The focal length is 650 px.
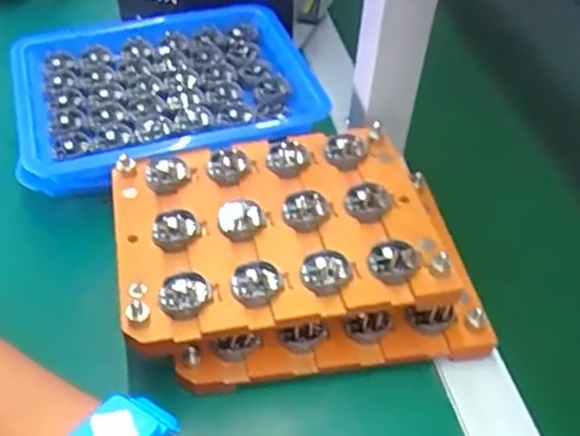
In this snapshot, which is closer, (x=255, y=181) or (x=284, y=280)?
(x=284, y=280)

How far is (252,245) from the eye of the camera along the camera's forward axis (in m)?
0.388

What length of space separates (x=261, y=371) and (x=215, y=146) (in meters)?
0.162

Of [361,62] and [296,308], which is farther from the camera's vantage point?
[361,62]

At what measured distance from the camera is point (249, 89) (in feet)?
1.714

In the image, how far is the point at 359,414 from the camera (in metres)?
0.384

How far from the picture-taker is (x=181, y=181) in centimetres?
42.4

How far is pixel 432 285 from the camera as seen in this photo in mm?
369

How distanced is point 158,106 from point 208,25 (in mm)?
125

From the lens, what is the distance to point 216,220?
1.311 ft

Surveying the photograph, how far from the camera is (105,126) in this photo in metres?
0.475

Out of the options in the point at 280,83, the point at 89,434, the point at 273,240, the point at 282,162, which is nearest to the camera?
the point at 89,434

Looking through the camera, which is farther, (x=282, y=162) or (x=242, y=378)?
(x=282, y=162)

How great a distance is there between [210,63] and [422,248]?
0.261 m

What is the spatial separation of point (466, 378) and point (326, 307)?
10.6 centimetres

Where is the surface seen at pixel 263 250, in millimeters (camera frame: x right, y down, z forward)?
(-16, 19, 383)

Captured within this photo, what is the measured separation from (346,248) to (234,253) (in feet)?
0.219

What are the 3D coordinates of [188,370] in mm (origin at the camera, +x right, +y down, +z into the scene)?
(-57, 86, 363)

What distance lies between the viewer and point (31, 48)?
526 millimetres

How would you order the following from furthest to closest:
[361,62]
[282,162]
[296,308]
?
[361,62] → [282,162] → [296,308]

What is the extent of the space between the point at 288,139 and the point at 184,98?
10.9 centimetres

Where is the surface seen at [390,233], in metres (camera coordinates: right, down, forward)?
(0.062, 0.009, 0.404)

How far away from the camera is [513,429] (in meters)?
0.372
